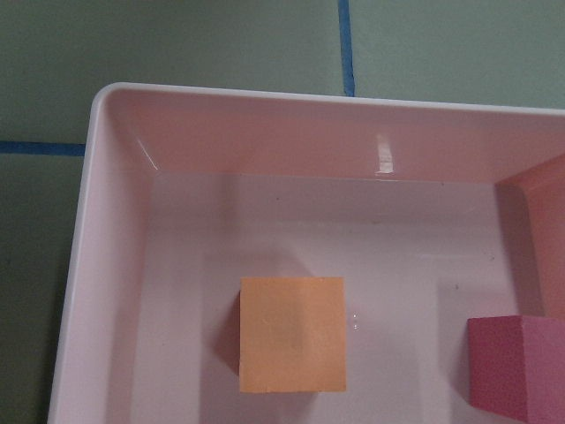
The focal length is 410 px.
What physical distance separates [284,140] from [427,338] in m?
0.178

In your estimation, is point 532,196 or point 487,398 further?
point 532,196

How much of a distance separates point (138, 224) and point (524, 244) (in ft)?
0.981

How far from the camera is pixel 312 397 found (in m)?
0.283

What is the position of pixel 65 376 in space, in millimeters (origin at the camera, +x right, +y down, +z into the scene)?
(-97, 73, 184)

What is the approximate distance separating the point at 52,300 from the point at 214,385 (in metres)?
0.126

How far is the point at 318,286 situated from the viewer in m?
0.242

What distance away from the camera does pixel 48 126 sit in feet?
1.043

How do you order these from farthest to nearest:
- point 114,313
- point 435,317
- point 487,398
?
point 435,317 > point 487,398 > point 114,313

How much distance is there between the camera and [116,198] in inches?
9.53

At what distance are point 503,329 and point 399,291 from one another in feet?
0.236

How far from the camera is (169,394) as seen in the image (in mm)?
274

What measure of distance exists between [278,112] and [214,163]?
0.083 m

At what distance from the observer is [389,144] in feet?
0.912

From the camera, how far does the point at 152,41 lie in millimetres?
348

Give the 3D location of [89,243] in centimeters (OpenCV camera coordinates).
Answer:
(-9.8, 1.5, 20.7)

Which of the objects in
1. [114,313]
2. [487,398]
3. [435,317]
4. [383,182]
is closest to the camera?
[114,313]

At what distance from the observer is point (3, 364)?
270mm

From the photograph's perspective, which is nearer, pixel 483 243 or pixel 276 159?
pixel 276 159

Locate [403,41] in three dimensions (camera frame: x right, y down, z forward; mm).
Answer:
(110, -158, 376)

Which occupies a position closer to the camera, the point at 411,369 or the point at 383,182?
the point at 411,369

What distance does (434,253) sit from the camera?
320 millimetres

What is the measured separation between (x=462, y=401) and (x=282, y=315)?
0.524ft
